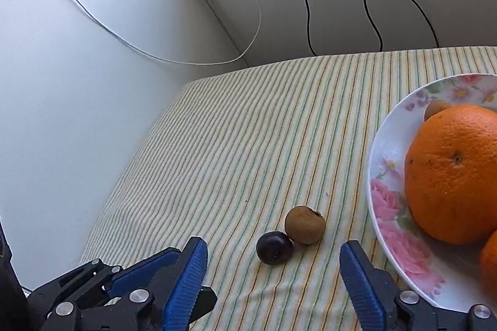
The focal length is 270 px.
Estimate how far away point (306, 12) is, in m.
0.402
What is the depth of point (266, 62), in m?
0.554
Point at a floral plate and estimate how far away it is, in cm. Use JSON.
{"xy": [442, 273], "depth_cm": 11.0}
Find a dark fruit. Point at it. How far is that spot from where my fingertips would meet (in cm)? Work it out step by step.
Where the fingertips would meet: at (273, 250), depth ≈ 12.9 cm
Dark fruit: at (275, 247), depth ≈ 17.1 cm
Ahead = object depth − fingertip depth = 17.1 − 12.9 = 4.2 cm
Right of the fingertips ≈ 0.2 cm
Down from the fingertips ≈ 1.0 cm
Straight-line distance = √(ahead² + right² + down²) = √(4.2² + 0.2² + 1.0²) = 4.3 cm
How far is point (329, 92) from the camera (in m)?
0.263
